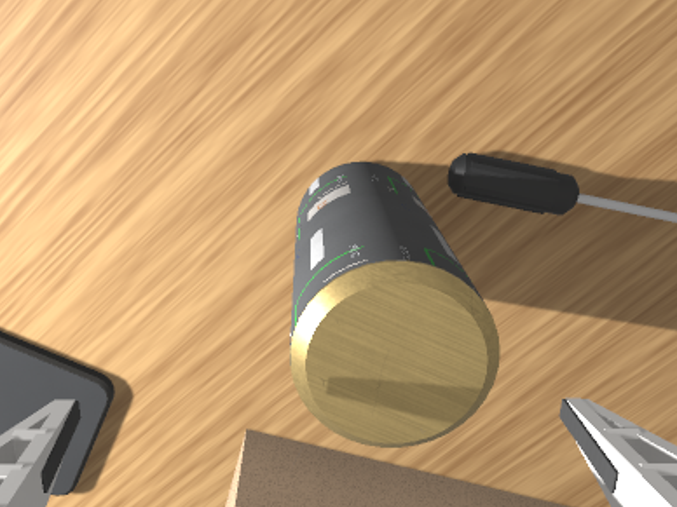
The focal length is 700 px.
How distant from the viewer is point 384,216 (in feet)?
0.69

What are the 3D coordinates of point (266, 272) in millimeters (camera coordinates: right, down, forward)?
(-32, 8, 310)

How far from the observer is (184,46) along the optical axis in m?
0.28

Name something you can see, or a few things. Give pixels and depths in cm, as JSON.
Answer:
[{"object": "can", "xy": [384, 314], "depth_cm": 17.2}, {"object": "screwdriver", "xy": [552, 192], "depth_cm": 28.6}]

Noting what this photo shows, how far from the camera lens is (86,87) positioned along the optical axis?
28.1cm

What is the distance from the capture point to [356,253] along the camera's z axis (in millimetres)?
183

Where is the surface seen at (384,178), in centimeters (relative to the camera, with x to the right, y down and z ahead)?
(1.7, -2.8, 26.4)

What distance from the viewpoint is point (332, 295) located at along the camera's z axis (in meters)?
0.17

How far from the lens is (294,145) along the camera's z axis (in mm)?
292

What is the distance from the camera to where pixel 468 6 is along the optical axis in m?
0.28

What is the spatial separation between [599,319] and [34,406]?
0.860ft

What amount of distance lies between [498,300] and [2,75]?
9.15 inches

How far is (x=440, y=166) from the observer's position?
298 millimetres
